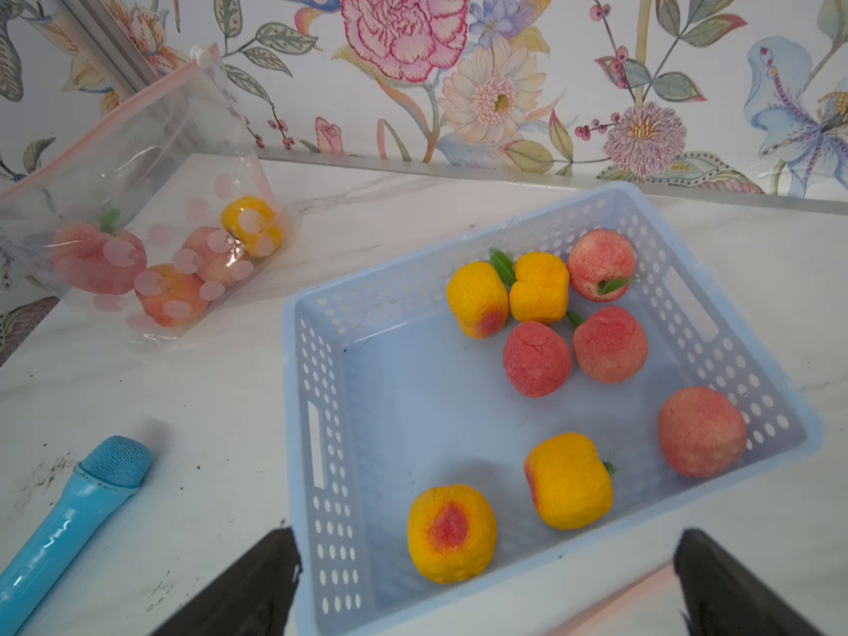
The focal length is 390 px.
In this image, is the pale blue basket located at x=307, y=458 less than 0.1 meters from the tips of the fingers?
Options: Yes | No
No
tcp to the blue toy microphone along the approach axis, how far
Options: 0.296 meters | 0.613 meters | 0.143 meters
0.143 meters
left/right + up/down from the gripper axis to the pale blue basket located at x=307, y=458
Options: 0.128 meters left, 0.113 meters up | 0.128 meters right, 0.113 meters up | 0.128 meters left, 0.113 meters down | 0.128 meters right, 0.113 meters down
0.128 meters left, 0.113 meters down
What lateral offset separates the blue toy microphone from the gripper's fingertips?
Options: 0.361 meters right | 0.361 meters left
0.361 meters left
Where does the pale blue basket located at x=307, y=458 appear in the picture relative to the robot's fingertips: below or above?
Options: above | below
above
